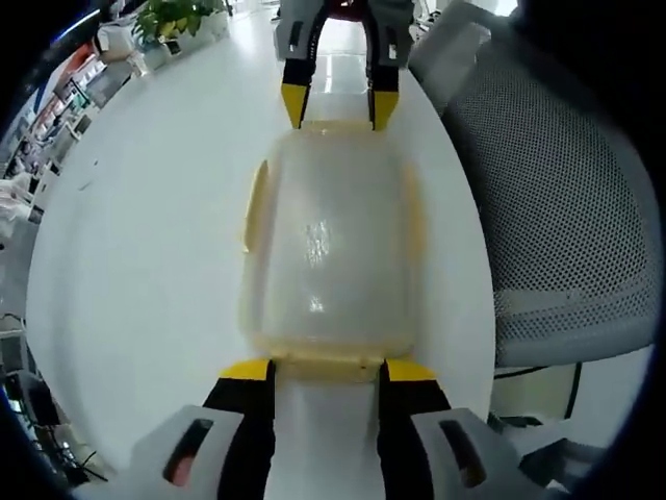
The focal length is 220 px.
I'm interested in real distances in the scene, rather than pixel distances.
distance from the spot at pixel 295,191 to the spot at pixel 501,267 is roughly 18.1 centimetres
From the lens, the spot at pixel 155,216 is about 16.4 centimetres away.
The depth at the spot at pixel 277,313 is 13.4 centimetres.
